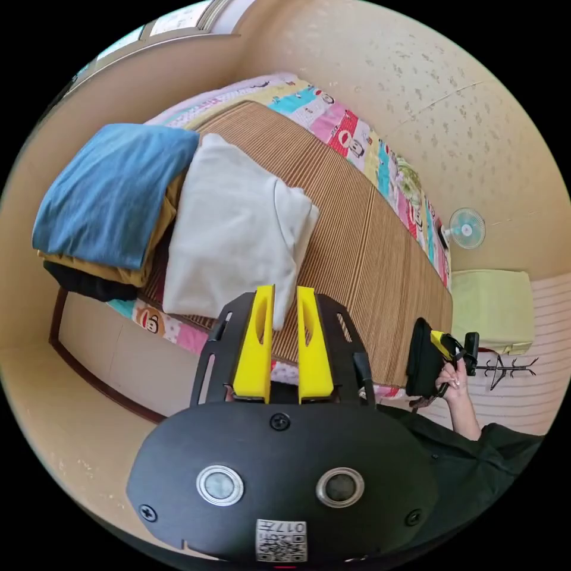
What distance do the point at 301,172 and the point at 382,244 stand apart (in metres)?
0.475

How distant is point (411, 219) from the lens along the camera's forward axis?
933 mm

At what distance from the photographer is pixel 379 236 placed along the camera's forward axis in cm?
68.8

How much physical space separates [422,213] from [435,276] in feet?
1.785

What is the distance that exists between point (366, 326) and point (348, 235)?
1.162 feet

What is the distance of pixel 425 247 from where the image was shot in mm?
995

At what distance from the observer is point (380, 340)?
25.04 inches

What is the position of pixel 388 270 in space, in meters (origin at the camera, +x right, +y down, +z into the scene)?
(0.467, -0.100, 0.698)

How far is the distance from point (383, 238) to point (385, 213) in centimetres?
17.9

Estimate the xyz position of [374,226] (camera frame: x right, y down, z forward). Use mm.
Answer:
(393, -297, 676)

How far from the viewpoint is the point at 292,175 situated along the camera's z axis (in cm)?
49.8

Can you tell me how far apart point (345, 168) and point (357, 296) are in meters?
0.597

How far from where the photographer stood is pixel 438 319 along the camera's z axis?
1.019m

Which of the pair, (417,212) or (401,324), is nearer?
(401,324)

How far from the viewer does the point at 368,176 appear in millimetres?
723

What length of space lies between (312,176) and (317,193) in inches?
3.00

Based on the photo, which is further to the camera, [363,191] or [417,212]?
[417,212]

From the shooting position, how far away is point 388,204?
30.82 inches

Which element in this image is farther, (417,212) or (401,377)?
(417,212)

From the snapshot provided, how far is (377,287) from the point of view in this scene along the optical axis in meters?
0.644

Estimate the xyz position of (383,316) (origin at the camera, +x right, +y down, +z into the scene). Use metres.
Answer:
(0.410, 0.108, 0.654)
